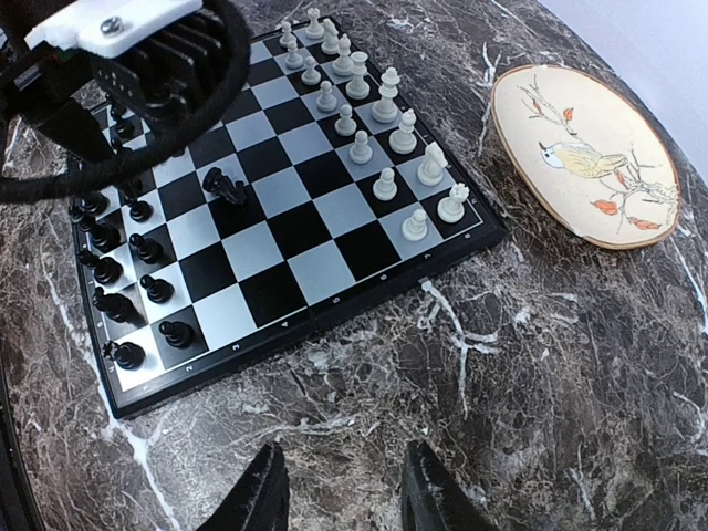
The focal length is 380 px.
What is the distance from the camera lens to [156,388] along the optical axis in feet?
0.654

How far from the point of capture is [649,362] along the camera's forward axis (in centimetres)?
22.1

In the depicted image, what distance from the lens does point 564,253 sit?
253mm

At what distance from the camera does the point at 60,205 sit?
10.41 inches

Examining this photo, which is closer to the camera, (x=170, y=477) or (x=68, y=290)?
(x=170, y=477)

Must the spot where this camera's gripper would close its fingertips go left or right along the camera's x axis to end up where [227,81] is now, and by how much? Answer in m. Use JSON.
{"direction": "left", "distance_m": 0.033}

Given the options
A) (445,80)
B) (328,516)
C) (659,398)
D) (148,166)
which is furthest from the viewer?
(445,80)

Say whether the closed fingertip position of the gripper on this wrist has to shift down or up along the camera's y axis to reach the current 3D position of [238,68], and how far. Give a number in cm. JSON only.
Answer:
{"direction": "up", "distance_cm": 10.8}

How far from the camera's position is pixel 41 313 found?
0.229 metres

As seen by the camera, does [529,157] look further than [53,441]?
Yes

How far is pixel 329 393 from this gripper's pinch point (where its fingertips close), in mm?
126

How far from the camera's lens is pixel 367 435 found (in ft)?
0.683

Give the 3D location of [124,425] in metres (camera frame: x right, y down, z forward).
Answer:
(-0.143, 0.103, 0.204)

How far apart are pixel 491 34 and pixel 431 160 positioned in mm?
251

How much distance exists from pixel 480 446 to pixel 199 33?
0.246 metres

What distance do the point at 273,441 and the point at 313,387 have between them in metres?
0.041

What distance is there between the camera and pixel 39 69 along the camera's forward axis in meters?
0.102

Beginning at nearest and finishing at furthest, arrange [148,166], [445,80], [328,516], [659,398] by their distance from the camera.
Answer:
1. [148,166]
2. [328,516]
3. [659,398]
4. [445,80]

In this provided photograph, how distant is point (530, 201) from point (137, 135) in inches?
12.62

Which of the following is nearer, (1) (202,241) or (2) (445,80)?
(1) (202,241)

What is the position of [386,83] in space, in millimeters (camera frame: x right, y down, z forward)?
(29, -125, 239)

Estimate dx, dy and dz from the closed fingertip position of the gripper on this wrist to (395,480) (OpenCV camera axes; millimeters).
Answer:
(30, 74, 105)

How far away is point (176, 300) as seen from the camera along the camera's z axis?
219 millimetres

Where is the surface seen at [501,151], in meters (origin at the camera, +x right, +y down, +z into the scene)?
(0.131, -0.096, 0.287)

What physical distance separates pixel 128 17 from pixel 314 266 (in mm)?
170

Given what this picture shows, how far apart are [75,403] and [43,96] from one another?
200mm

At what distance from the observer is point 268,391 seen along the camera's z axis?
0.217 metres
